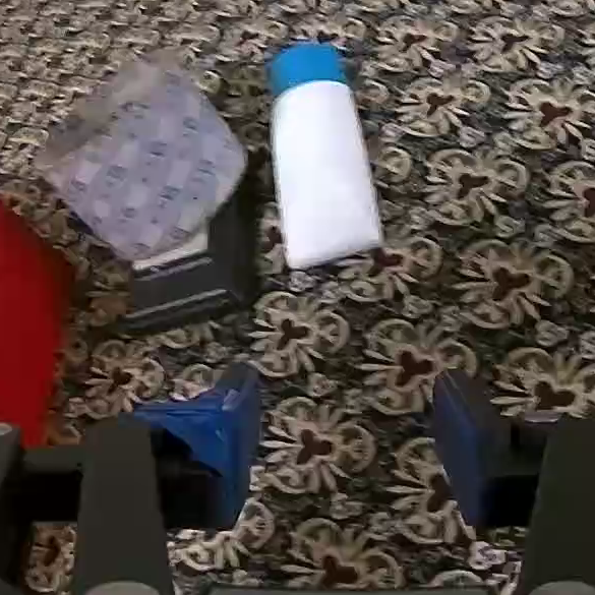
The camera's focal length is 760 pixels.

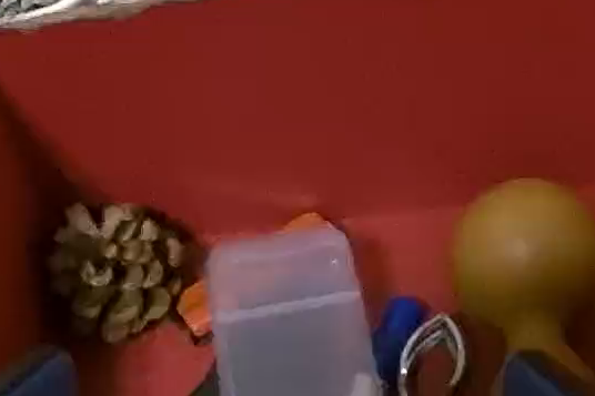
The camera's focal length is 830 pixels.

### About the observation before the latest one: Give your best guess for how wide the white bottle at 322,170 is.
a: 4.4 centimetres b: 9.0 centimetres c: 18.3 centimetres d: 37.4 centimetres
a

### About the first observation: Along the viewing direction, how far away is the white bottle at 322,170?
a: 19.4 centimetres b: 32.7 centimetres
b

